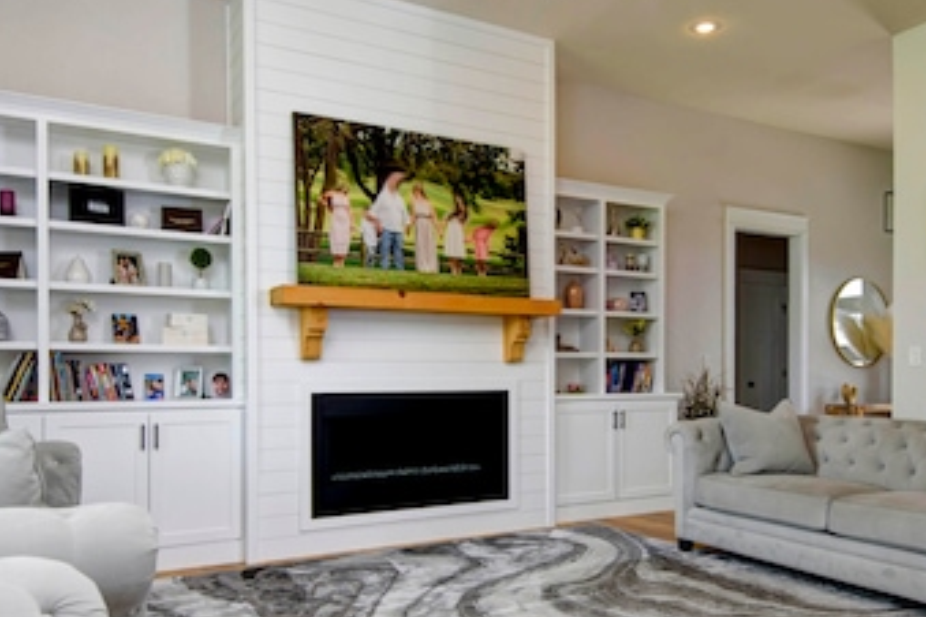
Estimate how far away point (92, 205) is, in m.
4.324
